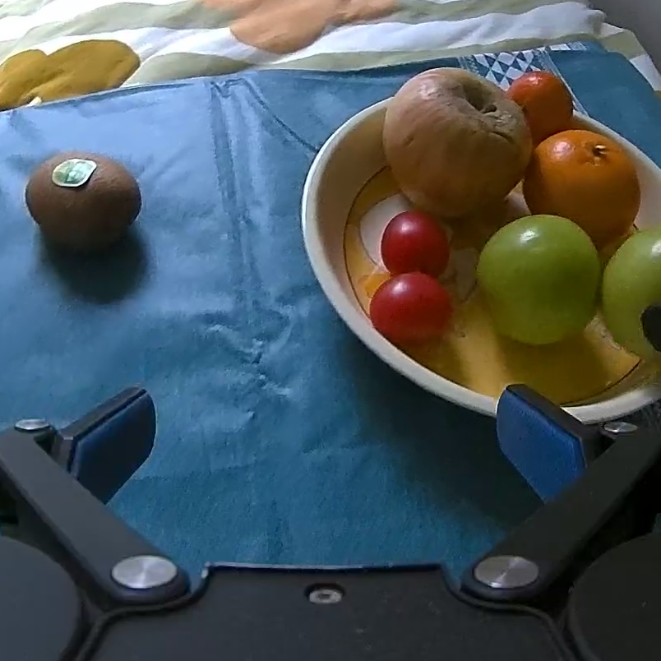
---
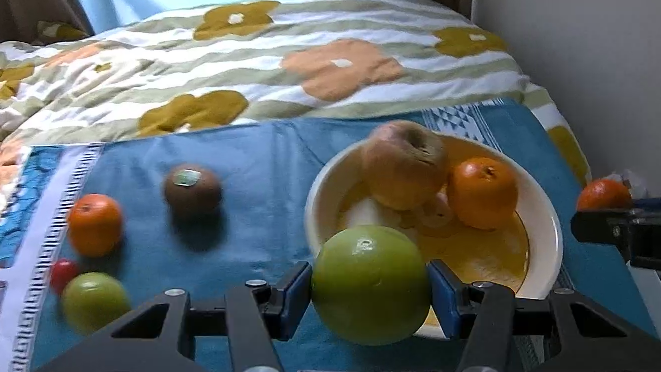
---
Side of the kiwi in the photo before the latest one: left.
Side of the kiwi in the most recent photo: left.
